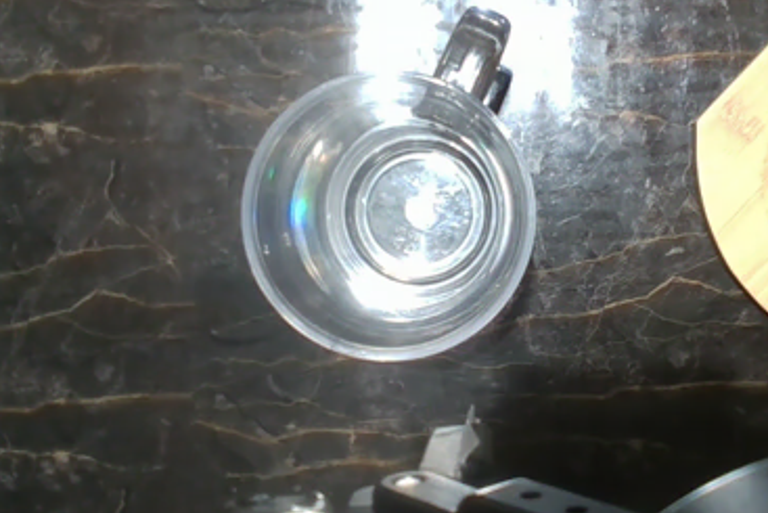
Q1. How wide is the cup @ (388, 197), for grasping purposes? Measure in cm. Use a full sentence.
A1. Width-wise, the cup @ (388, 197) comes in at 9.1 centimeters.

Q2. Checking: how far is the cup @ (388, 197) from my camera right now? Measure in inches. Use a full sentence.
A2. The range from the camera to the cup @ (388, 197) is 16.6 inches.

